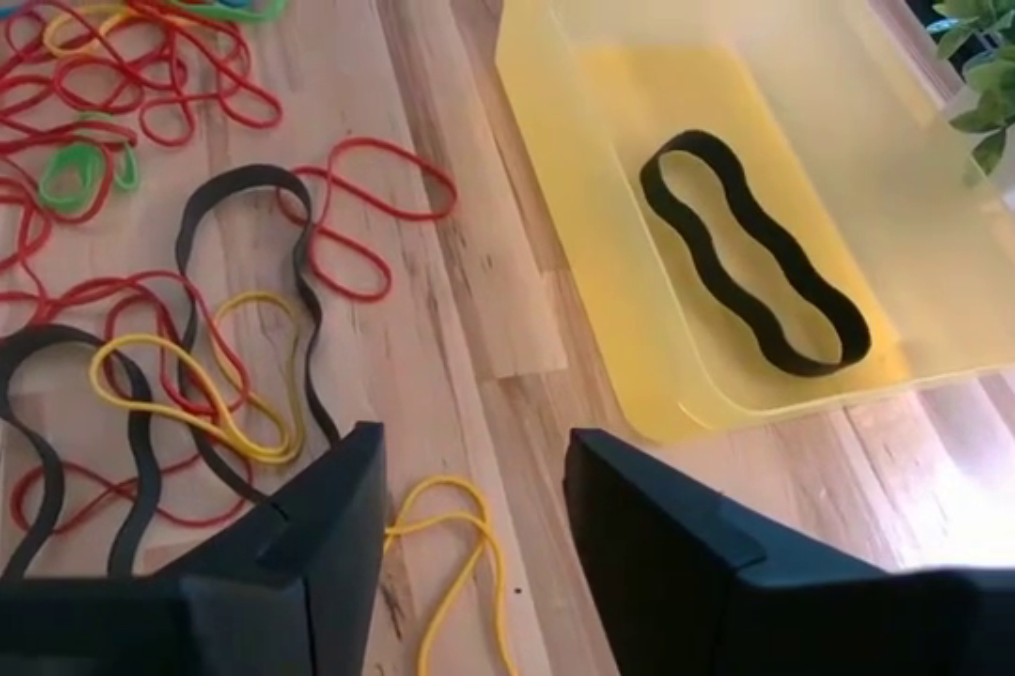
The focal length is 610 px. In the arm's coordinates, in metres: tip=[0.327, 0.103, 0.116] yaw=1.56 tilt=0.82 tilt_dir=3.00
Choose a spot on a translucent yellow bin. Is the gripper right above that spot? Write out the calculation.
Translucent yellow bin: at (782, 74)
Spot straight below the gripper: (409, 541)
Error right in the picture ≈ 0.220 m
Error up in the picture ≈ 0.270 m
Picture right, in the arm's axes = (cos(yaw), sin(yaw)) = (cos(1.56), sin(1.56)) = (0.011, 1.000)
Picture up, in the arm's axes = (-sin(yaw), cos(yaw)) = (-1.000, 0.011)
Move = error right × picture right + error up × picture up = 0.220 × (0.011, 1.000) + 0.270 × (-1.000, 0.011) = (-0.268, 0.223) m
New position = tip + move = (0.327, 0.103) + (-0.268, 0.223) = (0.059, 0.326) m
Distance to move = √((-0.268)² + 0.223²) = 0.349 m
Lined up (within 0.02 m)? 0.349 ≥ 0.02, so no
